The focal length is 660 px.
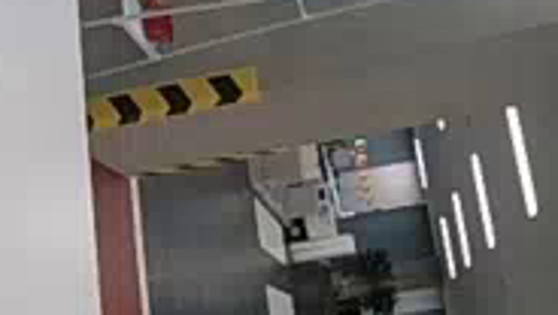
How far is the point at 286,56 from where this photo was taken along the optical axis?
2329 millimetres

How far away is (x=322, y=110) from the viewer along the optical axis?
261.8 cm

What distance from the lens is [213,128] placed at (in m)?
2.63

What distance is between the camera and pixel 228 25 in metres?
2.29

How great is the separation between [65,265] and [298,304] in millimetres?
8534

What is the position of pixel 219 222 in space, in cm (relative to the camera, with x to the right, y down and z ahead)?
(-48.0, 52.6, 522.4)

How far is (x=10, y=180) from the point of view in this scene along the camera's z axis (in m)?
0.55

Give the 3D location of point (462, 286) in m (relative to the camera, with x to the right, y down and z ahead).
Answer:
(2.533, 1.802, 9.163)

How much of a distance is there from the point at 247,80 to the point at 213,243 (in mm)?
2713

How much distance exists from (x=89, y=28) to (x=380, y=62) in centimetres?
98.1

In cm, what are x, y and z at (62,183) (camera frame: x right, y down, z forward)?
(-21.7, 2.6, 64.7)

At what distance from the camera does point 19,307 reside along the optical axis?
526mm

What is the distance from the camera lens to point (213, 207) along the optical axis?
5074 mm

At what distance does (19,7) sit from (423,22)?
1819mm

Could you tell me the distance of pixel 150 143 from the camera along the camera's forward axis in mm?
2689

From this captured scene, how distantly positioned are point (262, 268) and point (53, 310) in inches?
247.58

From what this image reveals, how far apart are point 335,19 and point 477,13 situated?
0.47 metres

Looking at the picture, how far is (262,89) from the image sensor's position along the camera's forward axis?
2351mm
